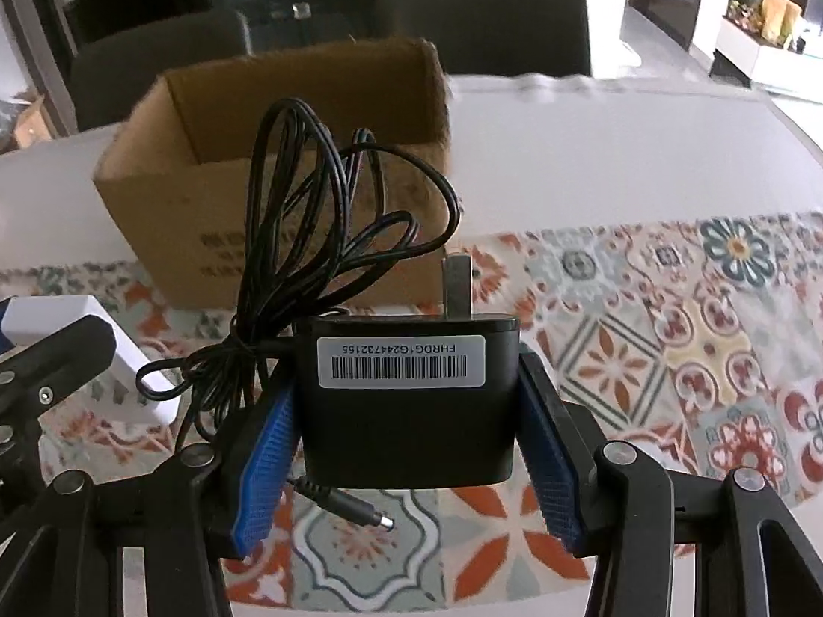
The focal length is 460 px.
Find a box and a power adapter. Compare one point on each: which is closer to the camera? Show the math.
Box: pixel (173, 176), depth ≈ 24.9 cm
Power adapter: pixel (401, 403), depth ≈ 9.9 cm
Depths: 9.9 < 24.9
Closer to the camera: power adapter
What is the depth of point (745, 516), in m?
0.052
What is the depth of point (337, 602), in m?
0.212
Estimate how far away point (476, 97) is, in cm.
56.4
